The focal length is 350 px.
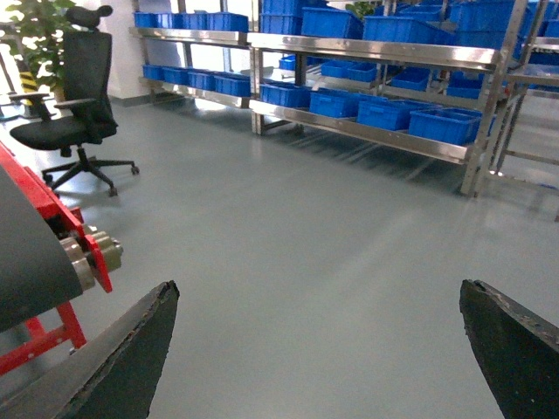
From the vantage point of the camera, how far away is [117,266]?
54.9 centimetres

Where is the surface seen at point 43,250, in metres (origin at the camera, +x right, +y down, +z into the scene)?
(-0.343, 0.046, 0.493)

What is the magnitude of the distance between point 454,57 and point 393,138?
0.604m

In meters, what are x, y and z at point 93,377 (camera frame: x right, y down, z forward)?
(-0.036, 0.030, 0.064)

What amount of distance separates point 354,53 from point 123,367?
8.414 ft

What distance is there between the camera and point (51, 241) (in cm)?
50.8

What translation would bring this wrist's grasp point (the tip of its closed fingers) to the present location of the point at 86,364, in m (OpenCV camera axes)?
(-0.048, 0.006, -0.033)

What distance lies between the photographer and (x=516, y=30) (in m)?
1.847

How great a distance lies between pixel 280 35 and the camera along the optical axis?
2642 millimetres

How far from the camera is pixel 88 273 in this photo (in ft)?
1.692

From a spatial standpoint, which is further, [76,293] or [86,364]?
[76,293]

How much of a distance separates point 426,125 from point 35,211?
2.194m

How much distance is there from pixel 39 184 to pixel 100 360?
2.459 feet

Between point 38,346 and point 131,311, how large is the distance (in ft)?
4.319

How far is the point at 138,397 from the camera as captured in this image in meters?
0.080

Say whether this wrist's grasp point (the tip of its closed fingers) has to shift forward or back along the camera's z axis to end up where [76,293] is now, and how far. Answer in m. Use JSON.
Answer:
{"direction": "forward", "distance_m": 0.413}

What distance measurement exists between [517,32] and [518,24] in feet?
0.134

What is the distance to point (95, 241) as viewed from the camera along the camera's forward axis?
0.512 m

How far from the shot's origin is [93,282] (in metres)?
0.528

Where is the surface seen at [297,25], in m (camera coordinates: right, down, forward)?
(0.085, -1.432, 2.600)

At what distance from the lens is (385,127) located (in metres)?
2.463
